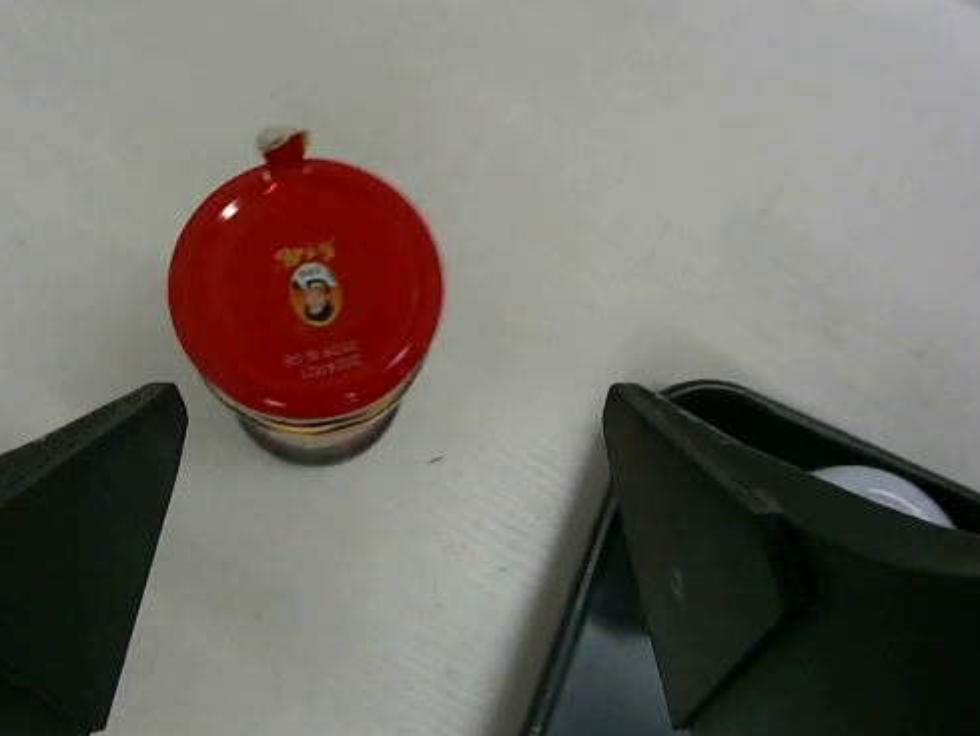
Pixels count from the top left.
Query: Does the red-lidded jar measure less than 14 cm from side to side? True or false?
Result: true
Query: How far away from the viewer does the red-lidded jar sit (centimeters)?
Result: roughly 18.5 cm
